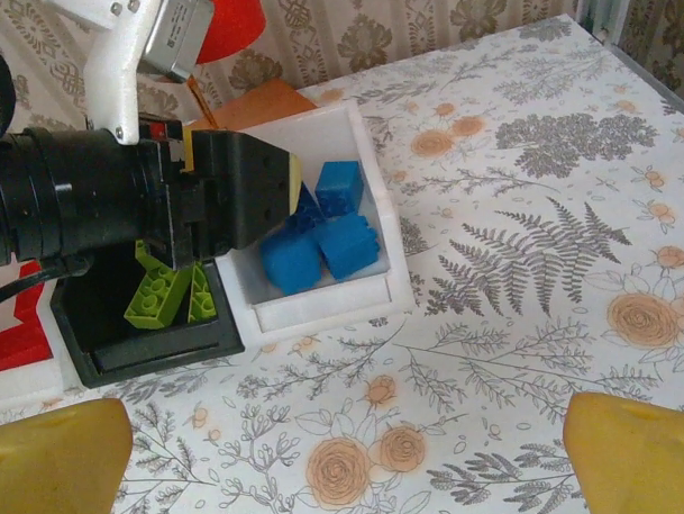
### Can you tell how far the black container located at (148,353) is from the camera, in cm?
Maybe 30.7 centimetres.

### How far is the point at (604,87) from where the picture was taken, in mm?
About 424 millimetres from the camera.

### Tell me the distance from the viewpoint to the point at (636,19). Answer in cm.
I'd say 49.6 centimetres.

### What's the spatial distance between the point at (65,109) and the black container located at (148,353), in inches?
Approximately 16.0 inches.

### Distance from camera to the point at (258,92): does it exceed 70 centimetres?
no

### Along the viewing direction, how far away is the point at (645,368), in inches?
Its depth is about 10.3 inches.

